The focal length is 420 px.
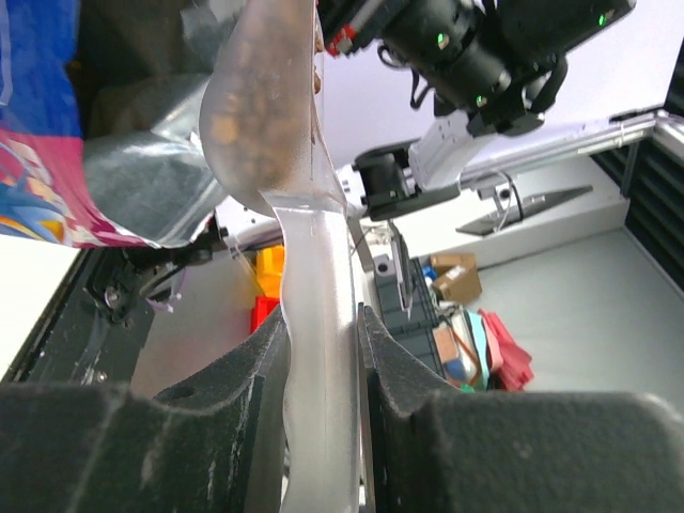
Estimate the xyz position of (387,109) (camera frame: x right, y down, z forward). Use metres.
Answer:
(0.074, -0.264, 0.725)

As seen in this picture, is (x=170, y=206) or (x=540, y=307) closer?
(x=170, y=206)

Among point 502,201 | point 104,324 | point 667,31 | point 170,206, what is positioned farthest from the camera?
point 502,201

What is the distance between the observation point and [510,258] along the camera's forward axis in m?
3.198

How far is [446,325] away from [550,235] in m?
1.132

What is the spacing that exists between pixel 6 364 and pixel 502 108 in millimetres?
479

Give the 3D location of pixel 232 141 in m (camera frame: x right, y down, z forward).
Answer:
(-0.039, -0.042, 0.144)

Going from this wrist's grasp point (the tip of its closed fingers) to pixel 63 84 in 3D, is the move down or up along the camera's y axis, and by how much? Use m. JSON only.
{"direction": "up", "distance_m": 0.094}

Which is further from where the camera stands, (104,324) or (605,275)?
(605,275)

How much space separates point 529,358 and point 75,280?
2532mm

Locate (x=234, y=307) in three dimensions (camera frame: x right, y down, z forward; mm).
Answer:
(-231, 95, 876)

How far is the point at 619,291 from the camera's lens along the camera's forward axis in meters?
2.773

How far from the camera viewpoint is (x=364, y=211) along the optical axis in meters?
0.568

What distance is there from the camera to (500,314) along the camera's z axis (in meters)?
2.964

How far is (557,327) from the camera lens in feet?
9.062

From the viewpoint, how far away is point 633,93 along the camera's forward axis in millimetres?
768

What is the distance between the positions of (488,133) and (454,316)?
2.418 meters

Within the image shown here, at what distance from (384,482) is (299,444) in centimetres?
6.0

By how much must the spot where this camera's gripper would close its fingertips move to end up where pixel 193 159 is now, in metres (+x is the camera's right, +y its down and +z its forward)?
(-0.092, -0.085, 0.122)

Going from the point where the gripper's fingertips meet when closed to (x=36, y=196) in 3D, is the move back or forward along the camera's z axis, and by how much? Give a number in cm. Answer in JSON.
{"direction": "forward", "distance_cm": 5.7}

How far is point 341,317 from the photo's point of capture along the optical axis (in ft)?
0.434

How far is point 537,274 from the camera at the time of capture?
10.030 ft

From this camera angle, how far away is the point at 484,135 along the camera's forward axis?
0.383 m

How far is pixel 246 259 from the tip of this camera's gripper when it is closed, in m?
0.892

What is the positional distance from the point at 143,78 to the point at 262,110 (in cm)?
21.0

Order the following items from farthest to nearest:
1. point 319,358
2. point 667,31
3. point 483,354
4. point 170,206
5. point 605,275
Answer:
1. point 605,275
2. point 483,354
3. point 667,31
4. point 170,206
5. point 319,358

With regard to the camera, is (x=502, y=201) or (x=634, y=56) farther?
(x=502, y=201)
